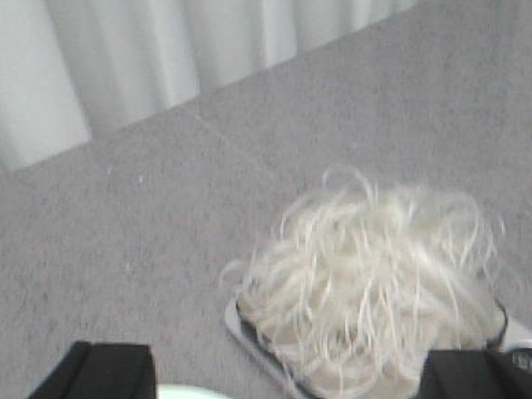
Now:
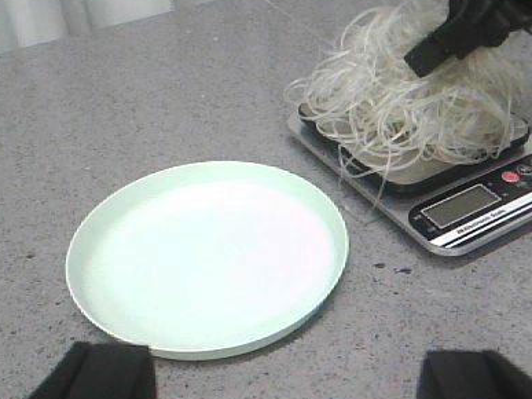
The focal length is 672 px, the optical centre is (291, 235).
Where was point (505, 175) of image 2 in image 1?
hidden
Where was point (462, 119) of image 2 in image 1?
[420, 329]
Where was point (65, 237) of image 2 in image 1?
out of view
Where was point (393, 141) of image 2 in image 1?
[345, 360]
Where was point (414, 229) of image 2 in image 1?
out of view
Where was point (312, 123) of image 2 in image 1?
[252, 326]
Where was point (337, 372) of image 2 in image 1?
out of view
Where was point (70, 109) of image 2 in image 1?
out of view
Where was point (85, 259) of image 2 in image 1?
out of view
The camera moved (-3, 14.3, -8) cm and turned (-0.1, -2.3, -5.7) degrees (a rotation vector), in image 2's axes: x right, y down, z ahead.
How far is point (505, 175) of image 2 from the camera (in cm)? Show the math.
Match in image 1: hidden, so can't triangulate
Depth by eye ≈ 48.2 cm
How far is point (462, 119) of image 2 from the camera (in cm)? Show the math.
Match in image 1: (420, 329)
Lens distortion: small
Corrected for the turn = (420, 329) rotated by (0.1, 2.3, 5.7) degrees = (438, 342)
Disparity in y = 342 - 119 = 223 px
Pixels from centre = 342 - 235 = 107 px
Depth = (focal length * move down - pixels from centre * move ahead) / disparity = (672 * 14.3 - 107 * (-8)) / 223 = (9609.6 - (-856)) / 223 = 10465.6 / 223 = 46.9 cm
